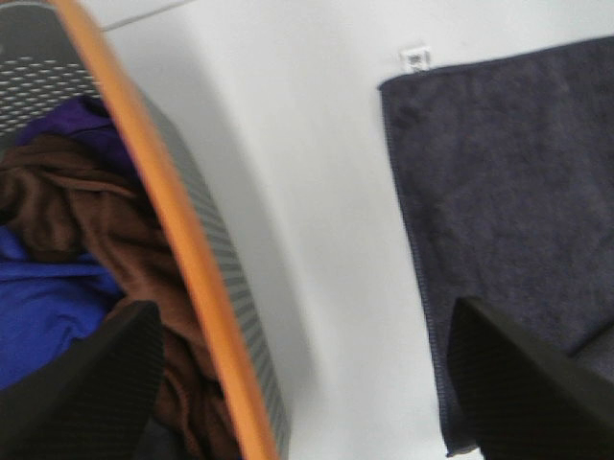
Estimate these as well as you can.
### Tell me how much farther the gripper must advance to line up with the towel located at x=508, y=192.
29.0 cm.

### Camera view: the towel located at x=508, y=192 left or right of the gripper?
Right.

